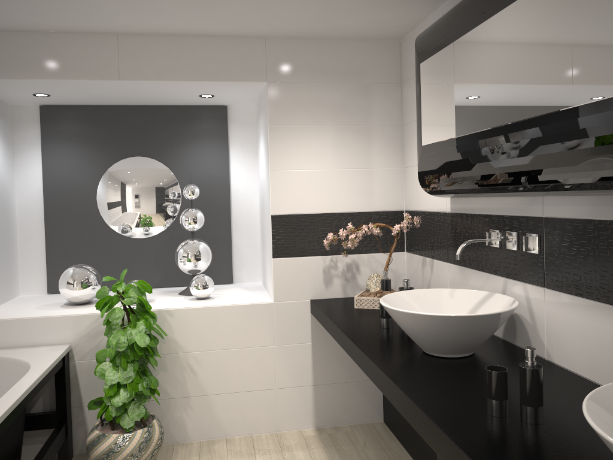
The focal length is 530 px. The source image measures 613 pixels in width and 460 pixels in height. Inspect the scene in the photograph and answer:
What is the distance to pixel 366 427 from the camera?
11.3ft

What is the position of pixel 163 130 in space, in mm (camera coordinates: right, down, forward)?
(-1088, -622, 4044)

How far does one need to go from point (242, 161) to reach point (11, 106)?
1.72 m

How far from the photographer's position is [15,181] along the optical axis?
3.89m

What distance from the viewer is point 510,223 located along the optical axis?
2.29 metres

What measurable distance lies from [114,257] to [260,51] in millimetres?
1896

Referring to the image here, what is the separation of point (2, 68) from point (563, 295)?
3.15m

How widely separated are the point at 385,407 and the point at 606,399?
2.49 metres

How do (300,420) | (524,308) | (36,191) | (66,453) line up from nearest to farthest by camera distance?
(524,308) < (66,453) < (300,420) < (36,191)

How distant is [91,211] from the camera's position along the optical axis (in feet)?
13.0

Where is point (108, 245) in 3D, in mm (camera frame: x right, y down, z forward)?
(-1492, 246, 3989)

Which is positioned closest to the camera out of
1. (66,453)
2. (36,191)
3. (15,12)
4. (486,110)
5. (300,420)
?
(486,110)

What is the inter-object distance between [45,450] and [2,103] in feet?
7.70

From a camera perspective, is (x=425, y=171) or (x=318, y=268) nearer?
(x=425, y=171)

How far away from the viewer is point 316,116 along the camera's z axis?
11.2 ft

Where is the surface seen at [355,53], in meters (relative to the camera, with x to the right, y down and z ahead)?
(0.32, -1.03, 3.46)

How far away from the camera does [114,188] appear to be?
395 cm

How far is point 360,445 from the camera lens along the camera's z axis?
3215mm

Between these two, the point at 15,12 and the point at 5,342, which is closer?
the point at 15,12

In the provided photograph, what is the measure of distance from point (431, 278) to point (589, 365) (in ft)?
4.39

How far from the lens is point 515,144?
1797 millimetres

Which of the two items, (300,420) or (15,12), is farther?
(300,420)

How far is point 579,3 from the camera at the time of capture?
4.76 feet
